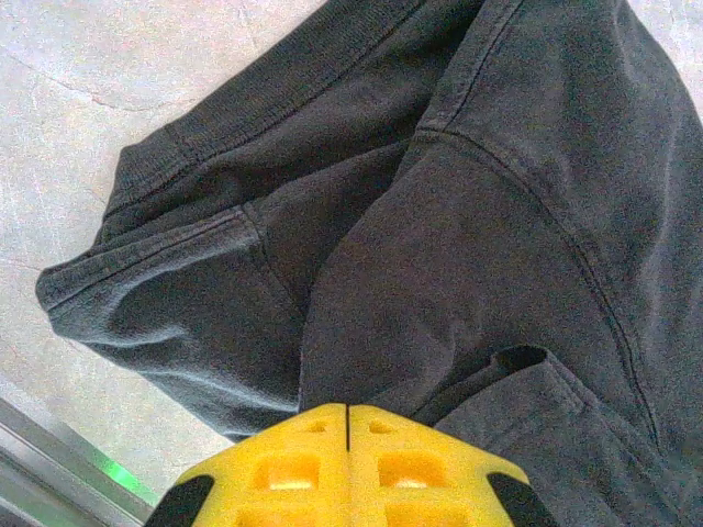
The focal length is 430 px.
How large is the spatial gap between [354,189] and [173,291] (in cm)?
7.3

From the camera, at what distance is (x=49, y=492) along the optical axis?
18.4 centimetres

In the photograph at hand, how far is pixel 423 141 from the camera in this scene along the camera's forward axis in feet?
0.527

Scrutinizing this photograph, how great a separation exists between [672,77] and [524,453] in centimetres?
17.2

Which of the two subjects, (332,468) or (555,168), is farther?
(555,168)

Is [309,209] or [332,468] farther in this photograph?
[309,209]

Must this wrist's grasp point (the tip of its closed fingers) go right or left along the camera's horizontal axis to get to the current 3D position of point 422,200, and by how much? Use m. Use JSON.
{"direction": "right", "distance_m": 0.027}

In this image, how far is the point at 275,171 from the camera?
15.7 cm

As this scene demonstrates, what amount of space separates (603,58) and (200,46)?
15.4 cm

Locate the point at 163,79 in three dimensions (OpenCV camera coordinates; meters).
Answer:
(-0.067, -0.069, 0.158)

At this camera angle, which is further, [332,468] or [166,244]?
[166,244]

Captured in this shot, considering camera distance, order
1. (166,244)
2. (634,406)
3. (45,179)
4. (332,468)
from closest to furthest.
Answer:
(332,468), (166,244), (45,179), (634,406)

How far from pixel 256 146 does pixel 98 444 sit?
0.442ft

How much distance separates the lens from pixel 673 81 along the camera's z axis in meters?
0.184

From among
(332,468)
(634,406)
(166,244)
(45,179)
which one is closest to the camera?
(332,468)

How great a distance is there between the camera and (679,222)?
7.80 inches

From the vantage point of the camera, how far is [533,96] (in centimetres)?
16.5

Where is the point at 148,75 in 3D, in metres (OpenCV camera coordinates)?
(-0.072, -0.070, 0.157)

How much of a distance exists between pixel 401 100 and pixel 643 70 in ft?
0.341

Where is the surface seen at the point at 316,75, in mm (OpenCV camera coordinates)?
(-10, -70, 159)

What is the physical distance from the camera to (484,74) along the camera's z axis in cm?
15.8

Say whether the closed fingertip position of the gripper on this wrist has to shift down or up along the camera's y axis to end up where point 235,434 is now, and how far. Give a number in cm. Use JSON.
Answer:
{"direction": "down", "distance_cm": 2.8}

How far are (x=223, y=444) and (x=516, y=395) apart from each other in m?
0.121

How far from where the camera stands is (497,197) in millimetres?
168

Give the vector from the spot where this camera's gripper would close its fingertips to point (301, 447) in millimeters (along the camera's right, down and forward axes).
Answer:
(-8, -5, -22)

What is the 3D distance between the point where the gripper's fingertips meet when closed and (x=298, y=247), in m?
0.075

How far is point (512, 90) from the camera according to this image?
0.162 meters
